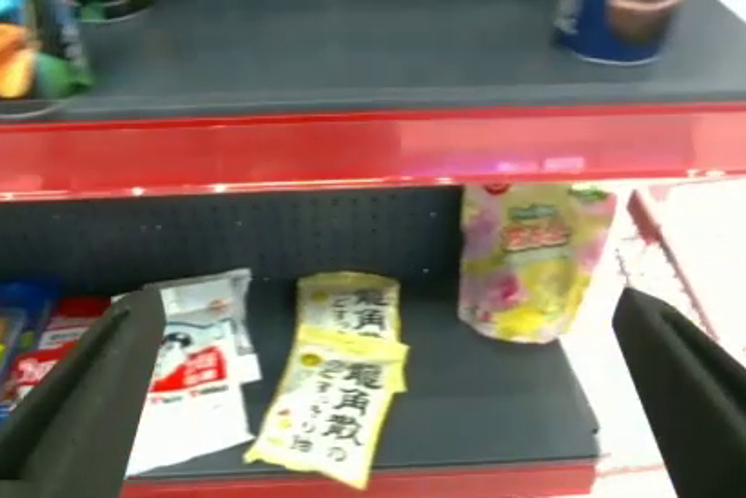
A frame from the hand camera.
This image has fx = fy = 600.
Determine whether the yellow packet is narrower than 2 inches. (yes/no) No.
